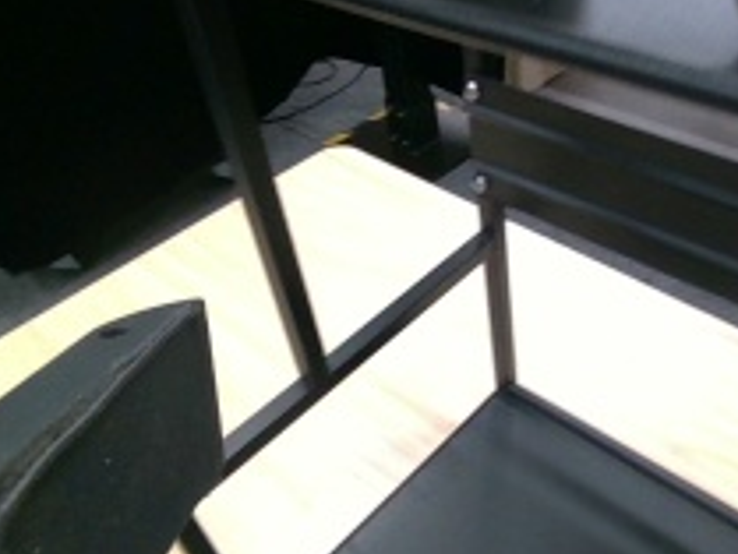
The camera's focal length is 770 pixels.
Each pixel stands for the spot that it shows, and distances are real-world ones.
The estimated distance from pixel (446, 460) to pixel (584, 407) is 8.9 cm.
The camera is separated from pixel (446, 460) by 40.6 cm.
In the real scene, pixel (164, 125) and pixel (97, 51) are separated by 18.0 cm, point to point.
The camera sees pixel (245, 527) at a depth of 41.2 cm.
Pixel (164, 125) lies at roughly 150.5 cm from the camera.
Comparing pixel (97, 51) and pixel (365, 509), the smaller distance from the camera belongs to pixel (365, 509).
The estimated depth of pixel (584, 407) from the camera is 43.2 cm.
